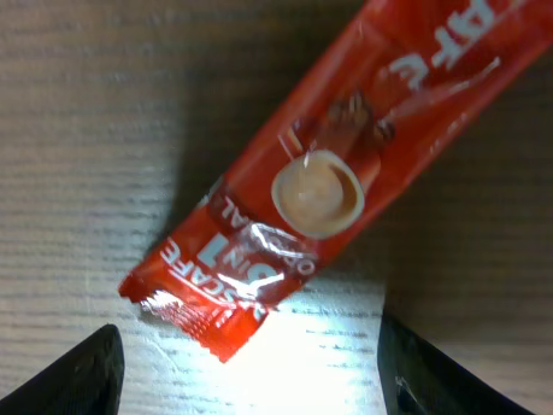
end effector tip to the small red packet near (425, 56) distance (centimetres): 7.5
